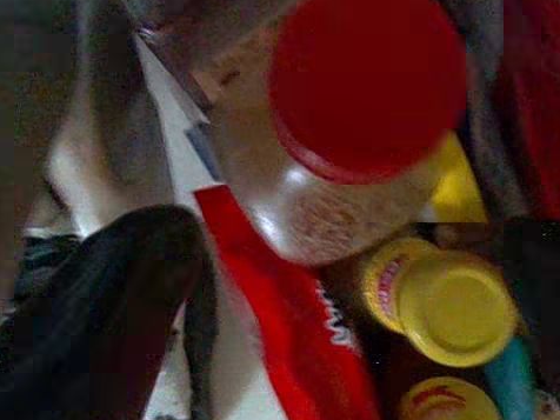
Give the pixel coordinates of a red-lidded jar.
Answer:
(365,75)

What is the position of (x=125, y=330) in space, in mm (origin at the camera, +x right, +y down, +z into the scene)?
(-22, 17, 69)

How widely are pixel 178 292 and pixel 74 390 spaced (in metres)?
0.034

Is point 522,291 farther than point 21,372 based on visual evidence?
Yes

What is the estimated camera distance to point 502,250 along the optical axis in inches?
3.70

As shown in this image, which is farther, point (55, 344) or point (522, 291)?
point (522, 291)

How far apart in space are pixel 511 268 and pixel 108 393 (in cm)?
7.4

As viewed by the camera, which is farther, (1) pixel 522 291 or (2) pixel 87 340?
(1) pixel 522 291

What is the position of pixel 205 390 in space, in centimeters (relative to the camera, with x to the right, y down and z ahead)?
(-8.2, 19.8, 53.7)

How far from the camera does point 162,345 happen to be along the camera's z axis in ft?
0.285

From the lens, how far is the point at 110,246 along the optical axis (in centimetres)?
7.4

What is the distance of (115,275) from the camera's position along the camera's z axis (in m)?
0.069

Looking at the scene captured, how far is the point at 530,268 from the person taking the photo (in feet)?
0.279

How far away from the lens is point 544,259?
0.081m

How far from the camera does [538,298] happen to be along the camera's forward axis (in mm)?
82

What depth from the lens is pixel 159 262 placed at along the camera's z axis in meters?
0.080
